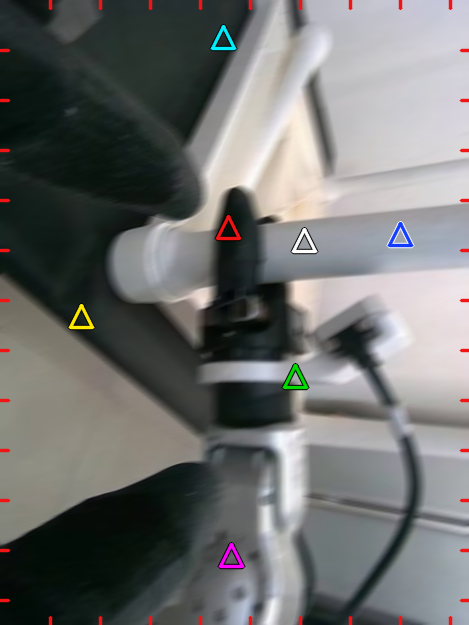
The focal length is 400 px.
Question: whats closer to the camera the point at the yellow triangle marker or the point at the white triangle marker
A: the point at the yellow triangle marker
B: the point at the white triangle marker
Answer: B

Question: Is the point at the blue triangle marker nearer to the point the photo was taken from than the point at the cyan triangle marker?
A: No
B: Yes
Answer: B

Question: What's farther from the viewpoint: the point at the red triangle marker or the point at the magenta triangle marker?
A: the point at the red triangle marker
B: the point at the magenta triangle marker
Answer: A

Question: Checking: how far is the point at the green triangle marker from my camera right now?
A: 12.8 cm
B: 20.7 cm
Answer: B

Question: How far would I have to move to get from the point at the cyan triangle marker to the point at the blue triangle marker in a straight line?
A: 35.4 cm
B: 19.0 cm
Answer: A

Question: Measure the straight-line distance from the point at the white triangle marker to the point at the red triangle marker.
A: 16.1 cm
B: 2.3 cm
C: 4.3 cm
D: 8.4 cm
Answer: C

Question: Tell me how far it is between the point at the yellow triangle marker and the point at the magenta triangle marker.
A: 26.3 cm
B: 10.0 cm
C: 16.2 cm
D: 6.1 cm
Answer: C

